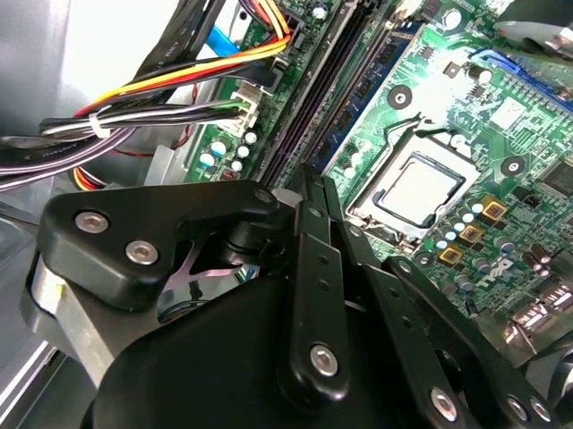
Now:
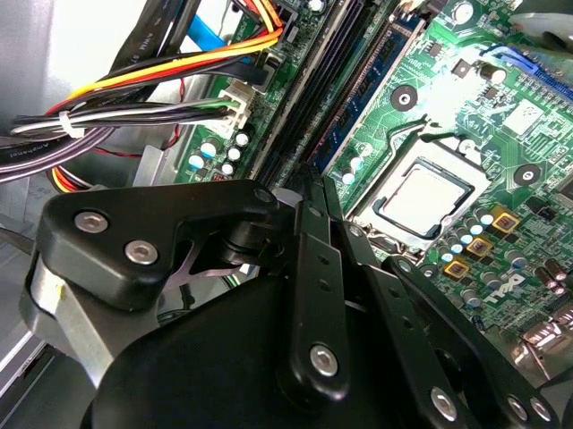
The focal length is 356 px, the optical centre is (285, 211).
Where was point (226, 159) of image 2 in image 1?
[236, 157]
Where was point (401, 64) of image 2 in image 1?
[397, 66]
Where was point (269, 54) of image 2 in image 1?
[275, 59]
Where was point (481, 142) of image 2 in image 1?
[470, 137]
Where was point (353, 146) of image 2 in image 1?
[353, 142]
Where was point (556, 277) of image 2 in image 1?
[541, 260]
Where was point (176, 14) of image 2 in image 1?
[197, 24]
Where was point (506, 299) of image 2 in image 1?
[496, 283]
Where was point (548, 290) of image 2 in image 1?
[534, 273]
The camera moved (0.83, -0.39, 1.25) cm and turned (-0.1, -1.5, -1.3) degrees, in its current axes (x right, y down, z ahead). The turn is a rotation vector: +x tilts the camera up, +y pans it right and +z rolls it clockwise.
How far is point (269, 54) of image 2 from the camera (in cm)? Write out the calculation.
In image 1: (275, 59)
Lens distortion: small
Corrected for the turn = (275, 59) rotated by (0.1, 1.5, 1.3) degrees = (288, 58)
Parallax in x = 288 - 269 = 19 px
Pixels from centre = 288 - 285 = 3 px
Depth = (focal length * move right - pixels from centre * move ahead) / parallax = (356 * 0.83 - 3 * 1.25) / 19 = (295.48 - 3.75) / 19 = 291.73 / 19 = 15.4 cm
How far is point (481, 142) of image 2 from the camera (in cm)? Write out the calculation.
In image 1: (470, 137)
Lens distortion: small
Corrected for the turn = (470, 137) rotated by (0.1, 1.5, 1.3) degrees = (484, 140)
Parallax in x = 484 - 481 = 3 px, too small to triangulate
Depth: about 16.8 cm
